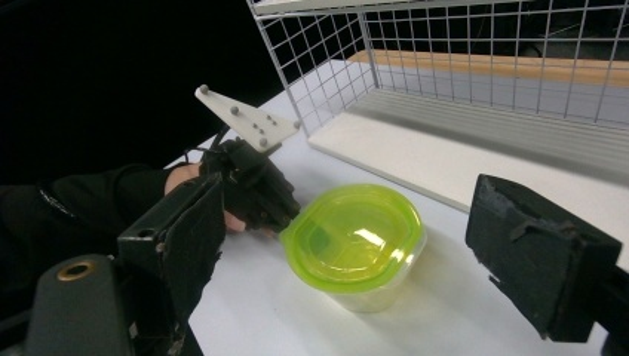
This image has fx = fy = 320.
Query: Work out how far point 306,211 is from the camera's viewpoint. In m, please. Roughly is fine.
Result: 0.28
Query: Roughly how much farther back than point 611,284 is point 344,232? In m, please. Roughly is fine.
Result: 0.20
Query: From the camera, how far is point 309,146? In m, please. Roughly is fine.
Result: 0.48
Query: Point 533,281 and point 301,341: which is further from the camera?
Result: point 301,341
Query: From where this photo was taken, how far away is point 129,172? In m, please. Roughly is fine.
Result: 0.38
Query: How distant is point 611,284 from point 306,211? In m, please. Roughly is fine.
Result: 0.23
